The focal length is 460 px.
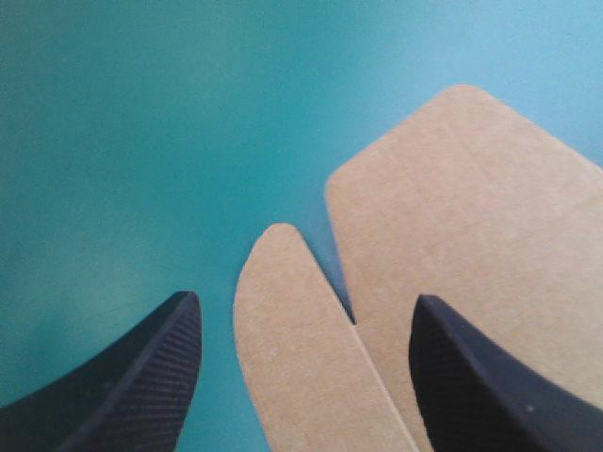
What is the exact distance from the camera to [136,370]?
3.21 inches

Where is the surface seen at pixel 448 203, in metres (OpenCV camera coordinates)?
(0.109, 0.000, 0.344)

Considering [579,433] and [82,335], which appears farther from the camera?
[82,335]

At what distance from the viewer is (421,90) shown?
15.11 inches

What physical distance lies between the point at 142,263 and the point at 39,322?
10.3 cm

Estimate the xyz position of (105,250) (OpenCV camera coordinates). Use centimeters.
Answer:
(-16.9, 4.0, 40.6)

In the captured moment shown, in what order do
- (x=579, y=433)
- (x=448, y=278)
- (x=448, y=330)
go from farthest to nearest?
(x=448, y=278)
(x=448, y=330)
(x=579, y=433)

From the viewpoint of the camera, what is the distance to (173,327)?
0.326ft

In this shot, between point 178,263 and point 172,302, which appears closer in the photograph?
point 172,302

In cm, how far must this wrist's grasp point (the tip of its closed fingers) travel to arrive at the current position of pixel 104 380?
5.6

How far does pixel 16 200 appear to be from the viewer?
17.08 inches

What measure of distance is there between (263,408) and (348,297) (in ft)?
0.336

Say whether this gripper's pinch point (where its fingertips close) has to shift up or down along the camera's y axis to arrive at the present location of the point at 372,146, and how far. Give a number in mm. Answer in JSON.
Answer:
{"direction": "up", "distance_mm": 79}

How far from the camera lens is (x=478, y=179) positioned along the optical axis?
0.342 meters

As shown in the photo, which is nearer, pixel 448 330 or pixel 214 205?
pixel 448 330

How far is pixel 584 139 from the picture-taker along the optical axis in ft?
1.138

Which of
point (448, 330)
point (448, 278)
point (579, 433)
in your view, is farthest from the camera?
point (448, 278)

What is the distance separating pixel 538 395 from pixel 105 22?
0.493 meters

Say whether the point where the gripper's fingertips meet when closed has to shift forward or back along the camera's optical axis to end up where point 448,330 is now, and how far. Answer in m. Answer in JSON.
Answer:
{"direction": "back", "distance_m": 0.024}

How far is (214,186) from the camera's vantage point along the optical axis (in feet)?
1.312

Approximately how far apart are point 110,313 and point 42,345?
0.213 ft

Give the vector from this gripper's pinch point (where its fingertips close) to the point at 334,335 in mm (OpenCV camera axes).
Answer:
(24, 65, 221)

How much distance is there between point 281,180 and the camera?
15.40 inches

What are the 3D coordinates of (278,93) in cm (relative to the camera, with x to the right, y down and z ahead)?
(-1.9, -9.8, 41.2)

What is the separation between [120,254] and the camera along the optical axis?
402 millimetres

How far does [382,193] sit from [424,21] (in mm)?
155

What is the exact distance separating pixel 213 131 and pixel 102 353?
13.45 inches
